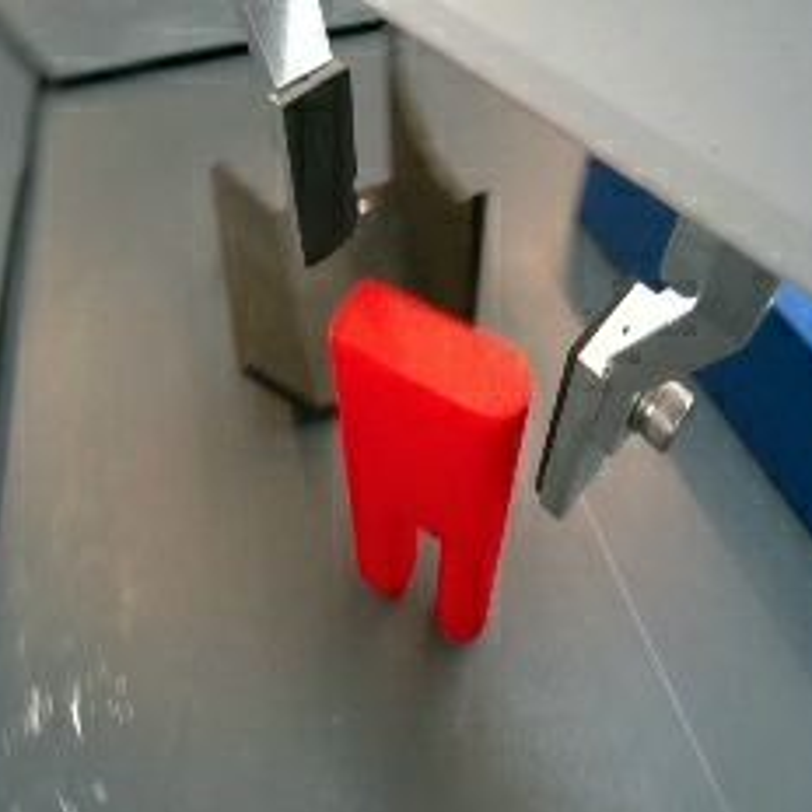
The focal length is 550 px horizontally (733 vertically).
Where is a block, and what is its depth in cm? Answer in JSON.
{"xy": [432, 407], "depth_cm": 13.5}
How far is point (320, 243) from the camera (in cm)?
15.5
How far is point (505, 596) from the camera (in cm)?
21.7
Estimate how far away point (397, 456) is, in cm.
15.5
